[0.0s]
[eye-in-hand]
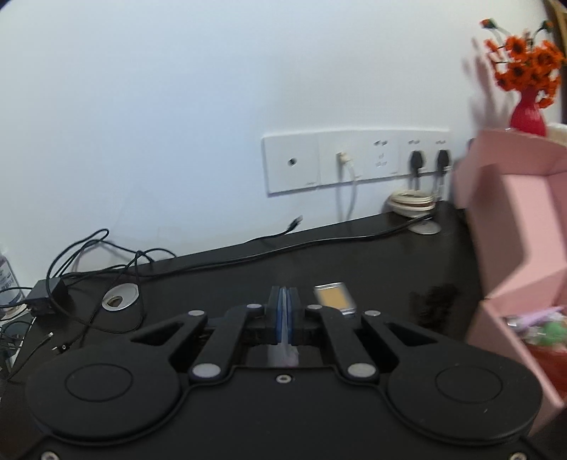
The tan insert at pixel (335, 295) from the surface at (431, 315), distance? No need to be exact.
106 mm.
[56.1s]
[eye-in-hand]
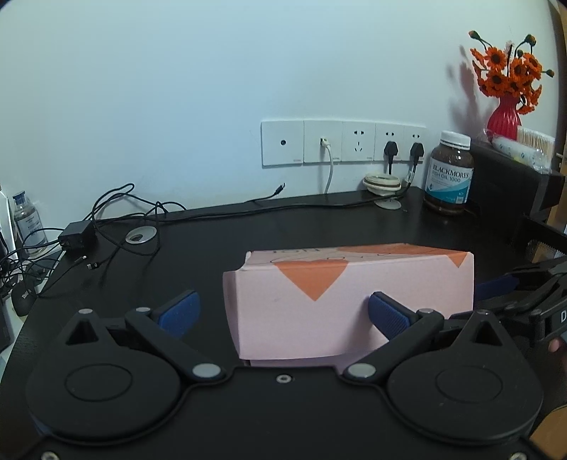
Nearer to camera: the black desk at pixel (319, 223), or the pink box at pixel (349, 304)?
The pink box.
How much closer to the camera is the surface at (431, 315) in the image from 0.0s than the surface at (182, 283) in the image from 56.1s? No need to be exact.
101 mm.
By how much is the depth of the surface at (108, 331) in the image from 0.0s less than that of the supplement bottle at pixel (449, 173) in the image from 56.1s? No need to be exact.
197 mm.
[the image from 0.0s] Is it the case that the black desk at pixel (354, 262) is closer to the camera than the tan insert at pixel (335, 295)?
No.
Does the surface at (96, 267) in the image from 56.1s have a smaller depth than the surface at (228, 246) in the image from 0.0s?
Yes.
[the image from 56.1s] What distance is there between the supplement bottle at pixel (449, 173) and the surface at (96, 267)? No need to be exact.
621 mm.
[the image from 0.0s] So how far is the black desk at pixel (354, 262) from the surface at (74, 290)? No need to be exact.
419 mm.
